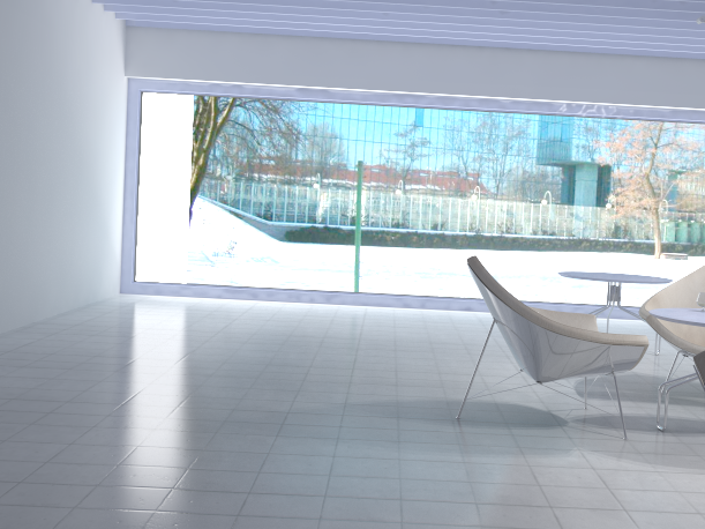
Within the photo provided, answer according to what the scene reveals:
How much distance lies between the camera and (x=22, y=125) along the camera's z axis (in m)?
6.97

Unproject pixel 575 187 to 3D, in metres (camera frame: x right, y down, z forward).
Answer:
(2.45, -0.84, 11.14)

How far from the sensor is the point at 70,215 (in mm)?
8116

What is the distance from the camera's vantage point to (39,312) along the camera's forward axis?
7.51 metres

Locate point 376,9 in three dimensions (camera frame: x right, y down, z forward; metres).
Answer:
(0.19, -1.97, 7.94)

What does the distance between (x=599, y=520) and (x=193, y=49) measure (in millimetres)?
7145

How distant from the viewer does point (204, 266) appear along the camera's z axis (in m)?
11.3

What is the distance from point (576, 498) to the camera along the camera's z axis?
3482 millimetres

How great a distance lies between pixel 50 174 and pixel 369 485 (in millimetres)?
4830

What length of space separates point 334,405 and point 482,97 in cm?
524

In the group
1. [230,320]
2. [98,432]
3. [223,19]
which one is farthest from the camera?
[223,19]

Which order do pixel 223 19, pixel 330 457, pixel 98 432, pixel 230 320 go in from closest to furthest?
1. pixel 330 457
2. pixel 98 432
3. pixel 230 320
4. pixel 223 19

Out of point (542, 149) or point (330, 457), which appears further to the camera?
point (542, 149)

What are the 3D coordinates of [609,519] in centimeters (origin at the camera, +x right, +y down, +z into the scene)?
(83, 82, 326)

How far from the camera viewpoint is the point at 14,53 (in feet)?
22.2

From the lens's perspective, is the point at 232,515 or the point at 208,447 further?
the point at 208,447

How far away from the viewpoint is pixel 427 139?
11167 millimetres

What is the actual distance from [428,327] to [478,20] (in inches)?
99.2

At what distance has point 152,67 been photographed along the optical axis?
31.0 feet

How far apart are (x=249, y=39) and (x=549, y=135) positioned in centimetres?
359

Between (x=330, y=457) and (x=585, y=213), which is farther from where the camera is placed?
(x=585, y=213)

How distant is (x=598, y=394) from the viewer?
5.51 meters

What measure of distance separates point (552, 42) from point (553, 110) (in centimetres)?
76
